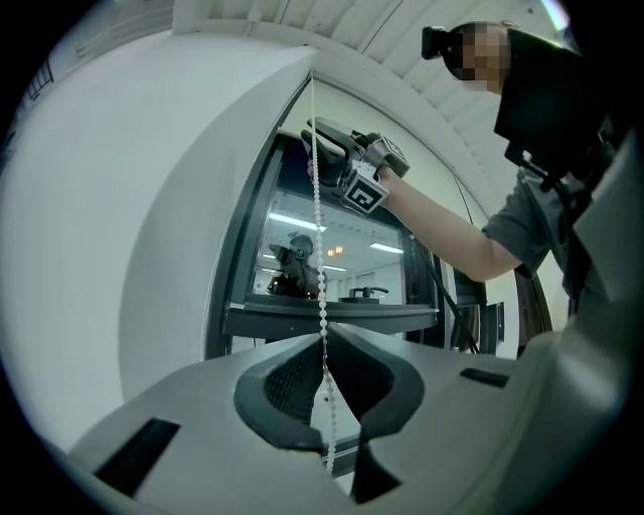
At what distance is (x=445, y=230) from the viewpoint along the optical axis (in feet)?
0.681

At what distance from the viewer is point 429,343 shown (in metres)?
0.623

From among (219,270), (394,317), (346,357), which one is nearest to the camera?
(346,357)

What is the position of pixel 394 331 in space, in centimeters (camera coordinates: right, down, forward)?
(26.3, 27.4, 48.7)

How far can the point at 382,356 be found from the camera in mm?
63

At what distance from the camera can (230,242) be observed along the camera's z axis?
0.323m

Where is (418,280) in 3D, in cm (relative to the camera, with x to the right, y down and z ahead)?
(51.2, 13.0, 73.0)

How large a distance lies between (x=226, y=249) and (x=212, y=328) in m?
0.176

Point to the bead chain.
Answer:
(319, 250)

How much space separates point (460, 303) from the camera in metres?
1.181

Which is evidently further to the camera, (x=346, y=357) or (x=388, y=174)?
(x=388, y=174)

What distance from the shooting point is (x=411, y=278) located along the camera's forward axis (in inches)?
29.66

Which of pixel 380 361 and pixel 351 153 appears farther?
pixel 351 153

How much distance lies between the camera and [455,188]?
1102 millimetres

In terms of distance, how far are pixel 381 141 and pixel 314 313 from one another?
41.0cm

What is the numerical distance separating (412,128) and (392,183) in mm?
1416

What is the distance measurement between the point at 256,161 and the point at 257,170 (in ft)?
0.094

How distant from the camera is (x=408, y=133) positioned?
978mm
